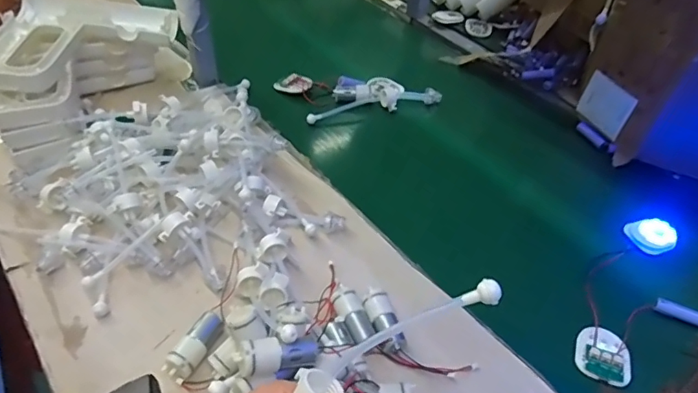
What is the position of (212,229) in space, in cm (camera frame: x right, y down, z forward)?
(-15.4, 3.7, 57.0)

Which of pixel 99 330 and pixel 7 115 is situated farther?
pixel 7 115

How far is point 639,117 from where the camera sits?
675 mm

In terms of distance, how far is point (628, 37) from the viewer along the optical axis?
0.663 metres

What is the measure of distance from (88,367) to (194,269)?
0.129 meters

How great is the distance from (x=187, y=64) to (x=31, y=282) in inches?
16.25

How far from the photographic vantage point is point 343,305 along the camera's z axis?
48.7 cm

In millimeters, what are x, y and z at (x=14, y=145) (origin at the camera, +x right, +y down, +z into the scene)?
(-393, -60, 592)

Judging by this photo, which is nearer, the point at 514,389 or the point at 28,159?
the point at 514,389

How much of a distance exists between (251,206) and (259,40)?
145.3 cm

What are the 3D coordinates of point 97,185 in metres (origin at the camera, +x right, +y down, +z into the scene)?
(-0.272, -0.012, 0.545)

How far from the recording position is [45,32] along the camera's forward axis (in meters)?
0.654

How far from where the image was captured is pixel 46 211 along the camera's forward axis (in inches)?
22.15

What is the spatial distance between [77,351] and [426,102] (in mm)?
566

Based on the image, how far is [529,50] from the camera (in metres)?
0.846

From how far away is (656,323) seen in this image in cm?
52.0

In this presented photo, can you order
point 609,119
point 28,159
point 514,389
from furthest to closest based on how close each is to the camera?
point 609,119 > point 28,159 > point 514,389

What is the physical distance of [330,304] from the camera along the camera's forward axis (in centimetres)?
49.5

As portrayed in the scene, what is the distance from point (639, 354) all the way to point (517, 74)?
49.7 cm

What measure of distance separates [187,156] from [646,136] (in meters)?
0.601

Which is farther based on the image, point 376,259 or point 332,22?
point 332,22

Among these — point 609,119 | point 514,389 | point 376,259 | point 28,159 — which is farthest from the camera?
point 609,119

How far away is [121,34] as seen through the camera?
669 mm
